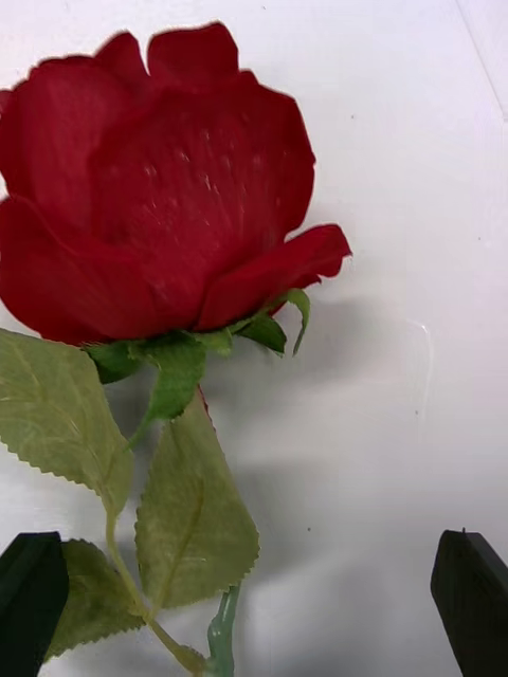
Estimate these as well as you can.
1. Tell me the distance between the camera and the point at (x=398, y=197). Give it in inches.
Around 5.7 inches
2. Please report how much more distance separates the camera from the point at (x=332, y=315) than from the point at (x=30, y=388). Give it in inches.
Around 1.4 inches
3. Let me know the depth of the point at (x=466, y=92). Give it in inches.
Around 6.1 inches
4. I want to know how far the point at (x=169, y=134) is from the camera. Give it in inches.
Around 3.0 inches
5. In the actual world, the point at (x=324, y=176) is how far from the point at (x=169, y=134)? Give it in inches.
Around 3.3 inches
